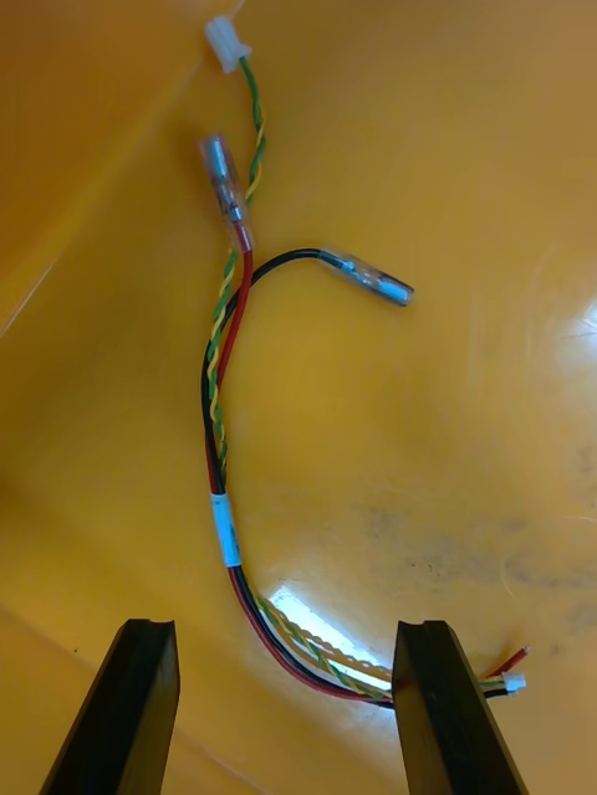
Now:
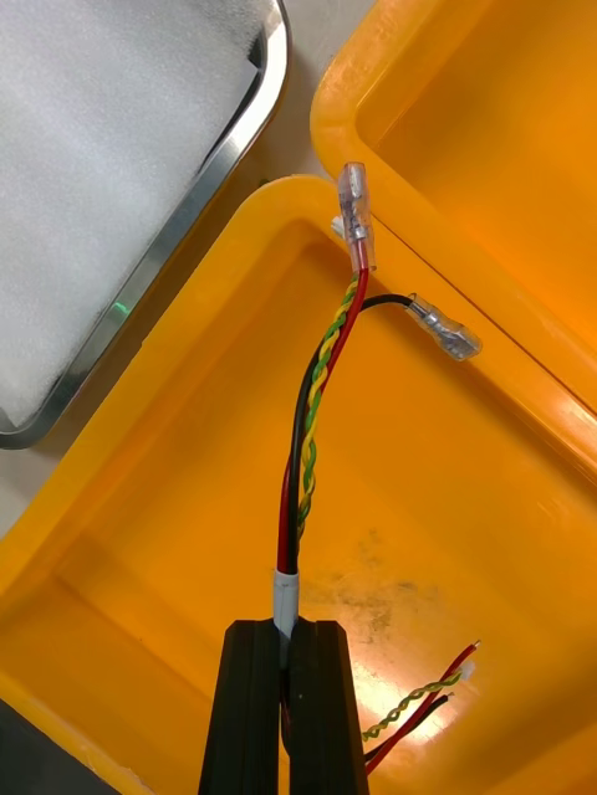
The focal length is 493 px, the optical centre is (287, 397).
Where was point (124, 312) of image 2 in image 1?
out of view
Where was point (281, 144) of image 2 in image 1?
out of view
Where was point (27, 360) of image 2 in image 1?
out of view
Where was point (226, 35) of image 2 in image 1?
out of view
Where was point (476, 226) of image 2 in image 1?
out of view
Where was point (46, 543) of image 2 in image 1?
out of view
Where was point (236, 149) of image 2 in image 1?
out of view
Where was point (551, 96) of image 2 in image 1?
out of view
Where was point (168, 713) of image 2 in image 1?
out of view
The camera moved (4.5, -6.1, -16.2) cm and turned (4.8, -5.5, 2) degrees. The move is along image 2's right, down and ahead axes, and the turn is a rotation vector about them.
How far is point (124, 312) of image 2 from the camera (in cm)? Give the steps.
Same point in image 1: out of view, so can't triangulate
Depth by eye ≈ 22.6 cm
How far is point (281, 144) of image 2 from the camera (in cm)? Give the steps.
Same point in image 1: out of view, so can't triangulate
Depth by eye ≈ 22.9 cm
